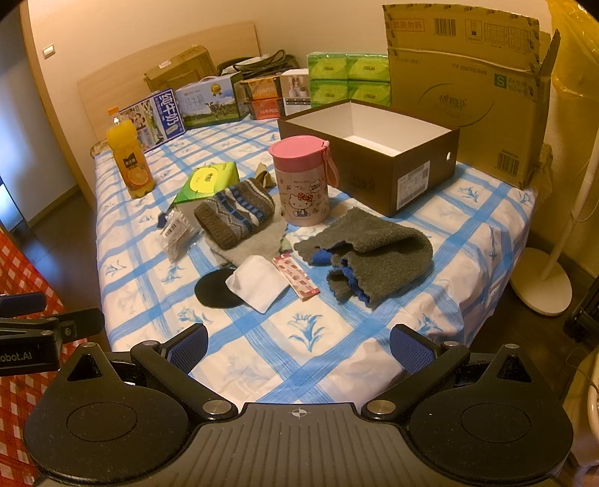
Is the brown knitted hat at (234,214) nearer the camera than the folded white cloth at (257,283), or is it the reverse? folded white cloth
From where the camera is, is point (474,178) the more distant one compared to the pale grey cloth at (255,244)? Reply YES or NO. YES
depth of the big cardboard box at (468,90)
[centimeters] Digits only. 45.7
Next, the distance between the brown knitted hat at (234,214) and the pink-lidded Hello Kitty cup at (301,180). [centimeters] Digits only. 12.5
